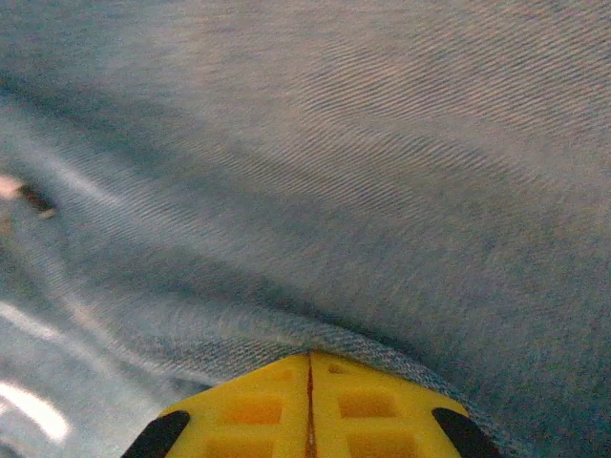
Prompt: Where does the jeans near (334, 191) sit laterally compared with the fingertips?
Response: Right: 0.7 cm

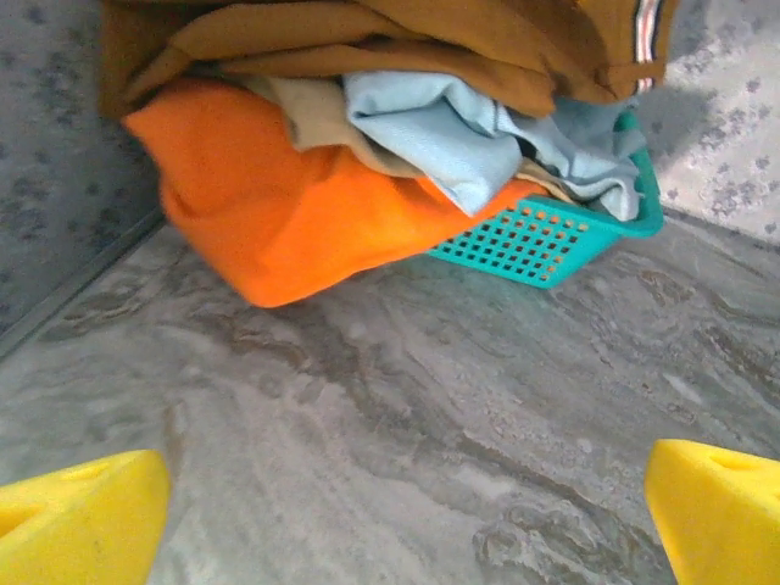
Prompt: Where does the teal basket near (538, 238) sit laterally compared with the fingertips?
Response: Right: 10.2 cm

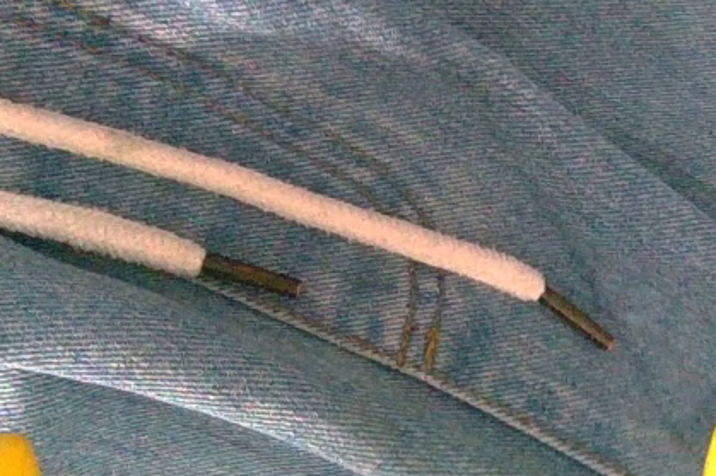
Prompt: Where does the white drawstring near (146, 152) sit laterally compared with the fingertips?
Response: Left: 4.4 cm

